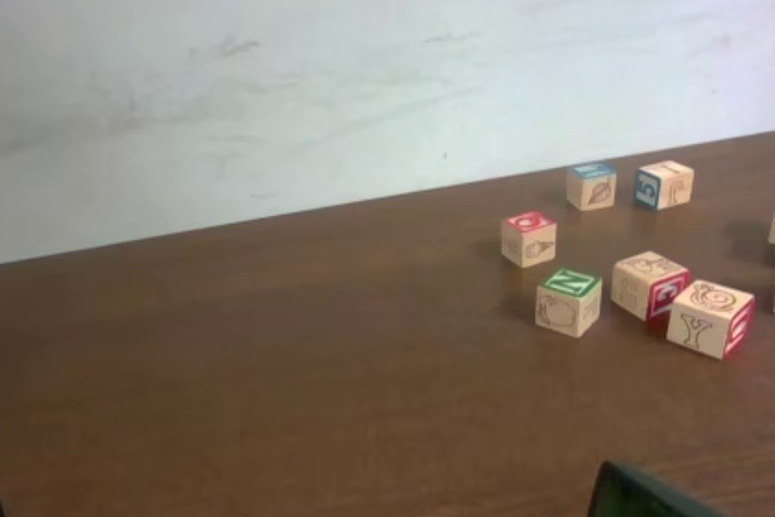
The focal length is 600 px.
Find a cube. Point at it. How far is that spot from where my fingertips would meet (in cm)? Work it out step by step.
Where the fingertips would meet: pixel (295, 497), depth ≈ 9.5 cm
Cube: pixel (711, 318), depth ≈ 33.3 cm
Ahead = object depth - fingertip depth = 33.3 - 9.5 = 23.8 cm
Right of the fingertips ≈ 23.0 cm
Down from the fingertips ≈ -1.5 cm
Distance = √(ahead² + right² + down²) = √(23.8² + 23.0² + (-1.5)²) = 33.1 cm
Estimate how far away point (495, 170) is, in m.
0.64
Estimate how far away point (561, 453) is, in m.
0.30
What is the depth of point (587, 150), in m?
0.63
